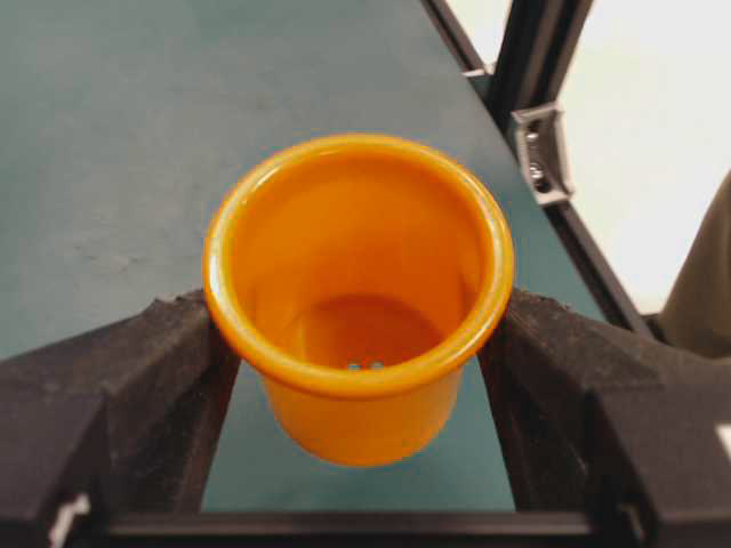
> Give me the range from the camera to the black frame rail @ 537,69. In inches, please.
9.9 inches.
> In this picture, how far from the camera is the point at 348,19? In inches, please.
12.4 inches.
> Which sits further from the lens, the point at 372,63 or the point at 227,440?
The point at 372,63.
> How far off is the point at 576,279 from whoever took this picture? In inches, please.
9.7 inches.
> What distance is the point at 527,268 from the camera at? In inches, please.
9.7 inches.
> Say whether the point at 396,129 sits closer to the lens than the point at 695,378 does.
No.
